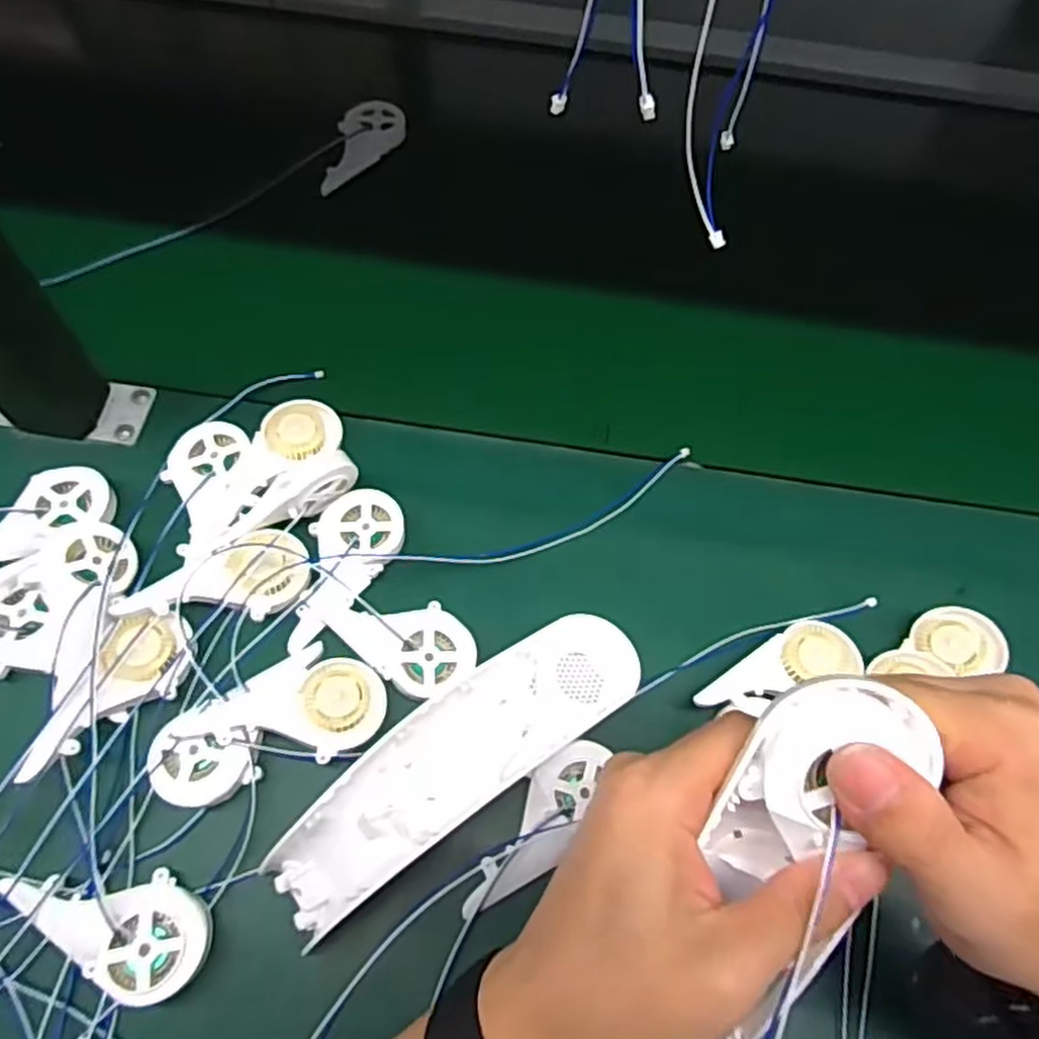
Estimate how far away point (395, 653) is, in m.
0.370
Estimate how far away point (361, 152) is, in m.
0.561
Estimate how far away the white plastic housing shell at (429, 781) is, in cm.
34.5
